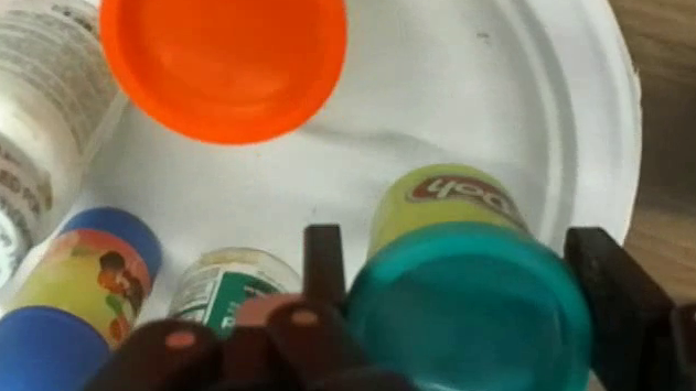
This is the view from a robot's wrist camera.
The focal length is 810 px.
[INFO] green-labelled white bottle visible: Yes
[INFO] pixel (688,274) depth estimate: 25.2 cm
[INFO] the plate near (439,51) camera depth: 21.8 cm
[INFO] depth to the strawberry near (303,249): Not found
